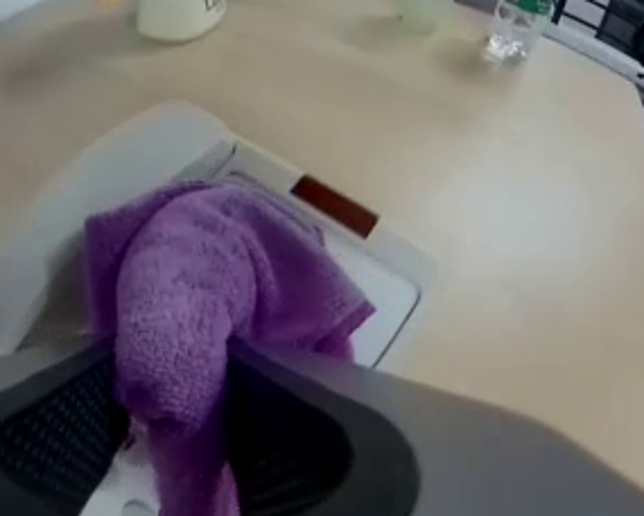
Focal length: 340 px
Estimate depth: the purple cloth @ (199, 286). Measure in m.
Its depth is about 0.101 metres.
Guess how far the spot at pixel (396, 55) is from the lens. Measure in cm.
Approximately 37.2 centimetres.
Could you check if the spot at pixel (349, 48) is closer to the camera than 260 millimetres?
no
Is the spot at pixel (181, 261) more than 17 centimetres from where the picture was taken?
no
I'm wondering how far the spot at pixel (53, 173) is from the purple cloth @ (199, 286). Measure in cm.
About 22.3 centimetres, straight-line.
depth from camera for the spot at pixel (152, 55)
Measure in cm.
It's roughly 31.2 centimetres from the lens.
